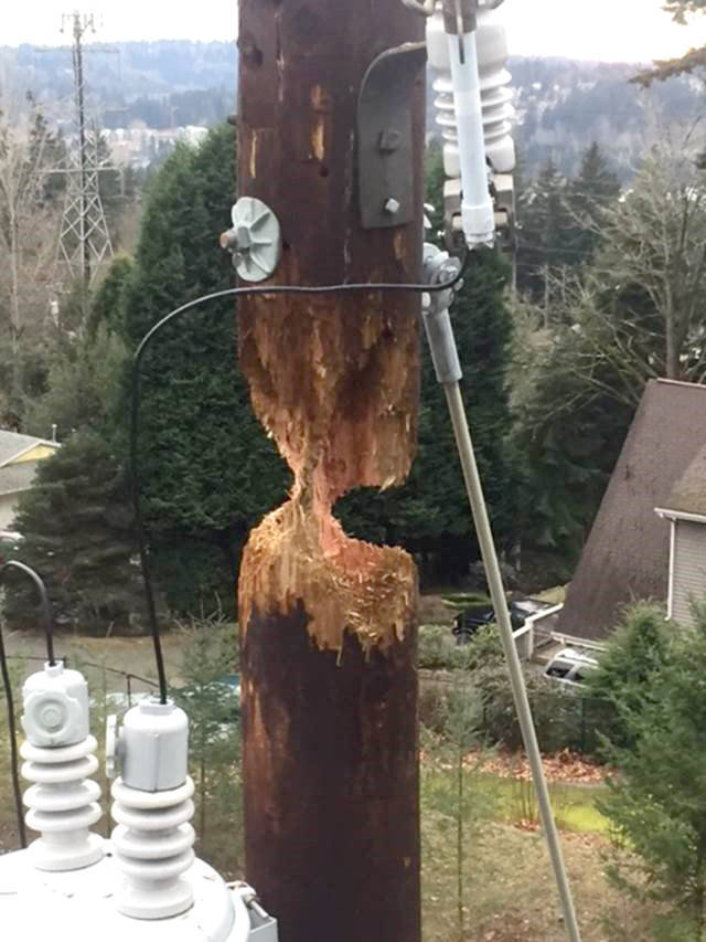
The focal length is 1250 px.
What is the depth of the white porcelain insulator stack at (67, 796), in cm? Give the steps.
Edges: (57, 748), (67, 871)
Actual size ≈ 17.3 cm
Size in the image = √((67 − 57)² + (871 − 748)²) = 123 px
Depth = focal length × actual size / size in the image = 1250 × 17.3 / 123 = 175.8 cm
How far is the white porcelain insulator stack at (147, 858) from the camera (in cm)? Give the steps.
Edges: (152, 792), (153, 921)
Actual size ≈ 17.0 cm
Size in the image = √((153 − 152)² + (921 − 792)²) = 129 px
Depth = focal length × actual size / size in the image = 1250 × 17.0 / 129 = 164.7 cm
